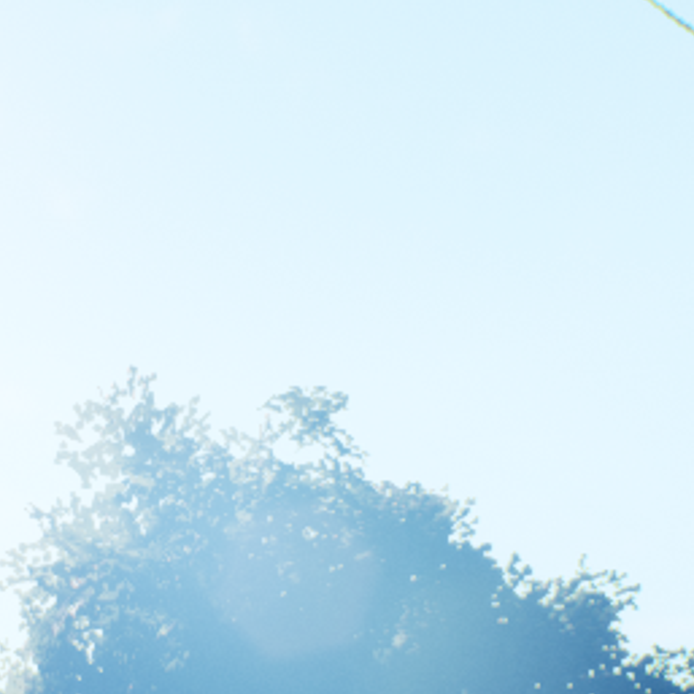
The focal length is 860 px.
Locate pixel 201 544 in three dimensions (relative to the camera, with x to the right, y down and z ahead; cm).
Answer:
(-578, 792, 3310)

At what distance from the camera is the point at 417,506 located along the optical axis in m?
34.0

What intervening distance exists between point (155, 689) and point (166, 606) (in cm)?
305

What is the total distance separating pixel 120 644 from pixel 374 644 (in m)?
10.1

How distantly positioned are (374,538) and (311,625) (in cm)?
467

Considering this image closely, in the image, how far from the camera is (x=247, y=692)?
3035 cm

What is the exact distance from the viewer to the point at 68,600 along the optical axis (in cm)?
2829

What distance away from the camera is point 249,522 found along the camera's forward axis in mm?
32184

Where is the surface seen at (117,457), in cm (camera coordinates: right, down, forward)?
(-930, 458, 3368)

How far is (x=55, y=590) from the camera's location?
26879mm

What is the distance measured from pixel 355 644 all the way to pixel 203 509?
778 cm

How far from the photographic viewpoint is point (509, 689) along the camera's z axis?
35.9 metres

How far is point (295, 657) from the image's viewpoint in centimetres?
3462

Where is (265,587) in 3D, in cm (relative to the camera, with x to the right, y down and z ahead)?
(-354, 1055, 3651)

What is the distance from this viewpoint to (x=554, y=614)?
37.4 m

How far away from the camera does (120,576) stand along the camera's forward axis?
27.6m
